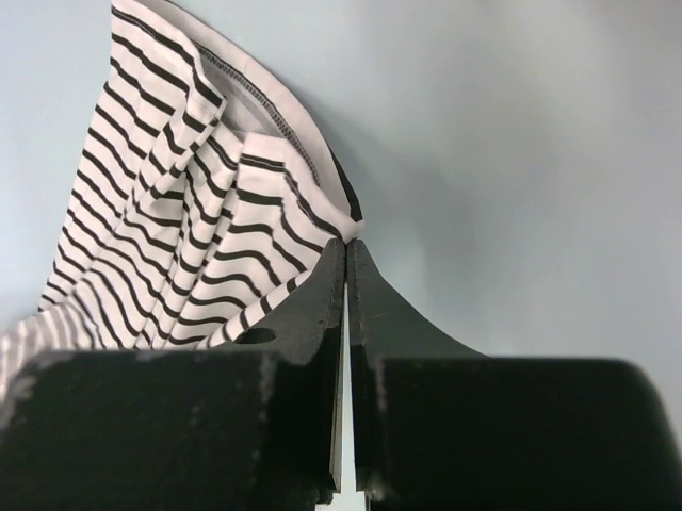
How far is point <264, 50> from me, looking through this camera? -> Roughly 9.9 inches.
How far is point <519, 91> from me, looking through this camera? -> Roughly 7.1 inches.
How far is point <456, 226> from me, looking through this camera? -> Roughly 7.7 inches.
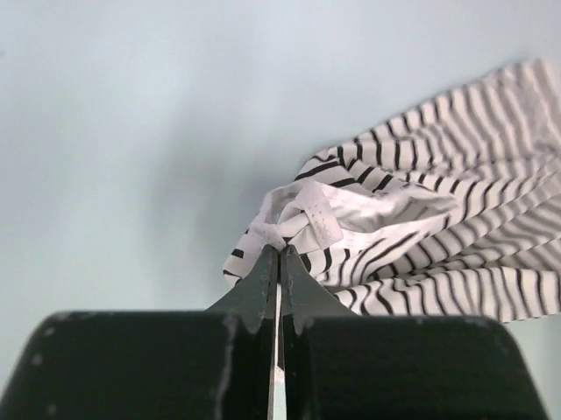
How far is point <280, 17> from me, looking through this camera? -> Roughly 12.9 inches.
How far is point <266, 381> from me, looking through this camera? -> Roughly 2.4 inches.
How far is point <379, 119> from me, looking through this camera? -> Roughly 13.6 inches.
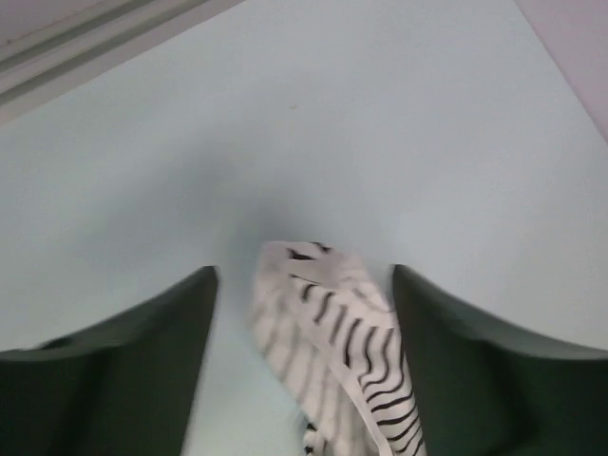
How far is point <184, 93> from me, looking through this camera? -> Roughly 11.9 inches.
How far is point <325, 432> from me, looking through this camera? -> Roughly 11.5 inches.
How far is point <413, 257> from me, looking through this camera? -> Roughly 14.2 inches.
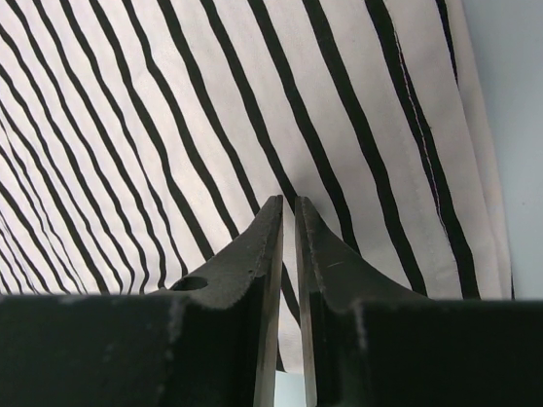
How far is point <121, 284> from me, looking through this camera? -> Roughly 8.6 inches.
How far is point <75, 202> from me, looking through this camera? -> Roughly 8.4 inches.
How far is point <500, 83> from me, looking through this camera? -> Roughly 3.9 inches.
